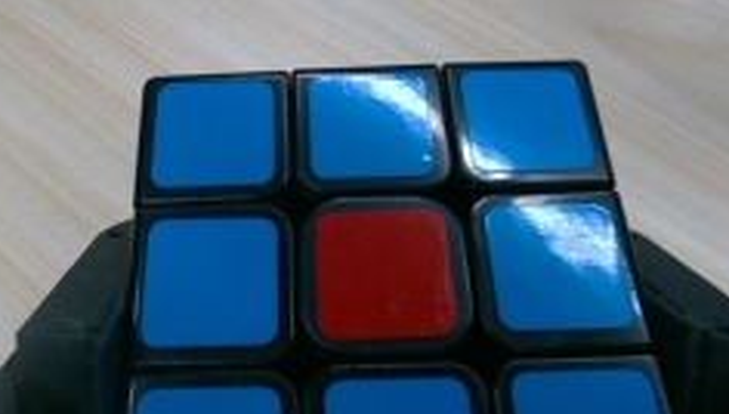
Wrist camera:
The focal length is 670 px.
depth from camera for point (16, 254)
Use centimeters. No need to be exact. Leave out the unit.
Answer: 16
For this image, determine the depth of point (91, 54). Use centimeters. No need to be exact. Leave out the unit.
Answer: 20
Quick check: how far is point (16, 254) from point (721, 143) in centimeters? No need to be exact. Leave out the unit.
Answer: 19
Camera distance of point (681, 1) in centimeters? No need to be exact. Leave out the unit.
Answer: 22
How far away from the viewer does point (467, 1) sit in centimeters? No need to be exact. Leave out the unit.
Answer: 22
